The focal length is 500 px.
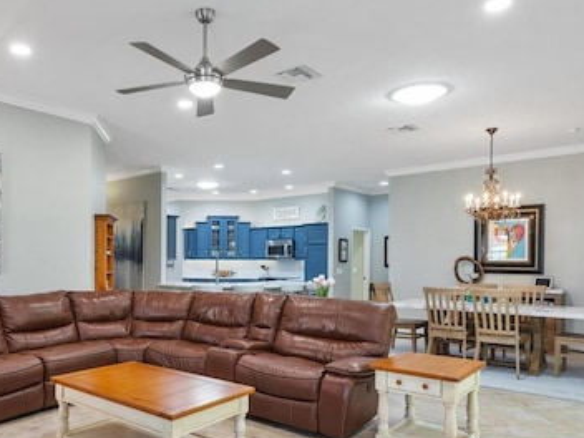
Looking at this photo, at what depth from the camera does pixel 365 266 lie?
11.4m

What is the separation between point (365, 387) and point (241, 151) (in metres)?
4.53

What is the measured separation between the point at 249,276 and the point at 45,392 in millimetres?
8232

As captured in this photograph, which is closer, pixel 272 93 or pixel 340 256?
pixel 272 93

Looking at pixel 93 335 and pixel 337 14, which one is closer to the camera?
pixel 337 14

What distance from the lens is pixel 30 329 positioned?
13.3 feet

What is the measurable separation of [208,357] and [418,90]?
3.01 meters

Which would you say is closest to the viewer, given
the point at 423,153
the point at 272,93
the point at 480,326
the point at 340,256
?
the point at 272,93

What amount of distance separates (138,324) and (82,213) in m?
1.40

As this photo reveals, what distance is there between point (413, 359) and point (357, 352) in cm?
41

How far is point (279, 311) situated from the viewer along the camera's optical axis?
443 centimetres

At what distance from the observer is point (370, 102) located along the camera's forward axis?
17.3ft

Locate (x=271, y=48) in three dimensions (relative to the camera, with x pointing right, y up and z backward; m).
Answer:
(-0.13, 0.92, -2.87)

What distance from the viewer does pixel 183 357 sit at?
417 centimetres

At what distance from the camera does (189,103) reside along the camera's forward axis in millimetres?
5067

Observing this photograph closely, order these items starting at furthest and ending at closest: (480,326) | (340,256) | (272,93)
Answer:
1. (340,256)
2. (480,326)
3. (272,93)

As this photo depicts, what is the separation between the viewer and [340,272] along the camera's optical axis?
10.6 metres

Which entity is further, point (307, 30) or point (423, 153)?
point (423, 153)

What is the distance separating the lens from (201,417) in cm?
264

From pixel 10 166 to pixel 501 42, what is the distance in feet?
14.0

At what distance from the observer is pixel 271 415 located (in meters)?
3.58

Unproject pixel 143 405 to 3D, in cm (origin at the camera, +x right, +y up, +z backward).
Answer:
(-81, -102, -255)

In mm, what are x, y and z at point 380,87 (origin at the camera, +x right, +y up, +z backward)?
(751, 1160, -4826)
